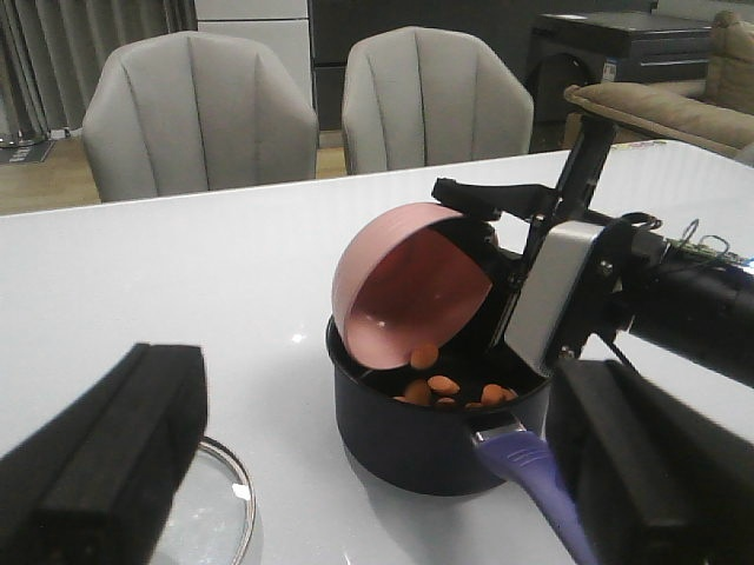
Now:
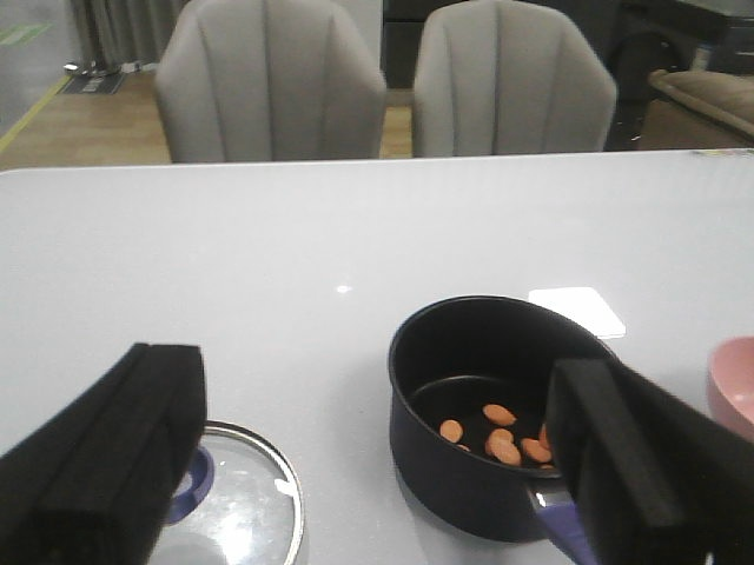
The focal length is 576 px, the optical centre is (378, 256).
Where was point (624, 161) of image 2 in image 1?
[546, 161]
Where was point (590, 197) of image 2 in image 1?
hidden
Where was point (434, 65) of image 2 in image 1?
[359, 92]
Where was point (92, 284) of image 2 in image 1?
[23, 318]
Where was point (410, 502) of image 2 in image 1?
[363, 478]
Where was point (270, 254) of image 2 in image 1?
[208, 273]
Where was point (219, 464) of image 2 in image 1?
hidden
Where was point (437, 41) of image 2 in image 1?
[360, 70]
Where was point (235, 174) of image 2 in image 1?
[168, 205]
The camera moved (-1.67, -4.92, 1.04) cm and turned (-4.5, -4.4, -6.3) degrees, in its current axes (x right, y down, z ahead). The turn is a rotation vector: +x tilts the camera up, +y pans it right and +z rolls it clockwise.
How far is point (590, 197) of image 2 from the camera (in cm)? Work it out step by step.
Same point in image 1: hidden, so can't triangulate
Estimated depth ≈ 82.2 cm
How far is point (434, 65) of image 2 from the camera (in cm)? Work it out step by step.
Same point in image 1: (359, 92)
Lens distortion: small
With the camera's turn undone = (359, 92) rotated by (4.5, 4.4, 6.3) degrees = (424, 43)
Disparity in y = 43 − 65 = -22 px
Pixels from centre = 43 − 256 = -213 px
Depth = (focal length × move down − pixels from centre × move ahead) / disparity = (576 × (-4.92) − (-213) × 1.04) / (-22) = (-2833.92 − (-221.52)) / (-22) = -2612.4 / (-22) = 118.7 cm
